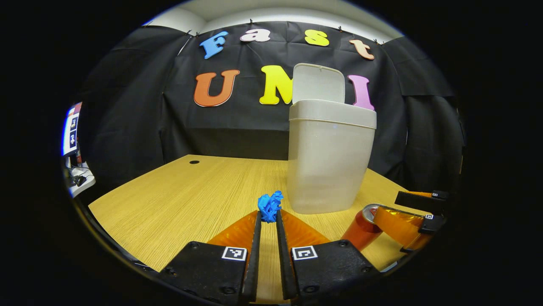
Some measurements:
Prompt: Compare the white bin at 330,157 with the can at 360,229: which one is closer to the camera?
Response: can

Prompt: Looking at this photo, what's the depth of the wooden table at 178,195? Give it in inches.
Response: 12.0

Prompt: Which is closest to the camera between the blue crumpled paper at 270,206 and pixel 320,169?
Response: blue crumpled paper at 270,206

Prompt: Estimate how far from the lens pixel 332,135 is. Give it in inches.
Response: 8.9

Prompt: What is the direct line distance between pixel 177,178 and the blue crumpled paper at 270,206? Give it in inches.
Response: 16.7

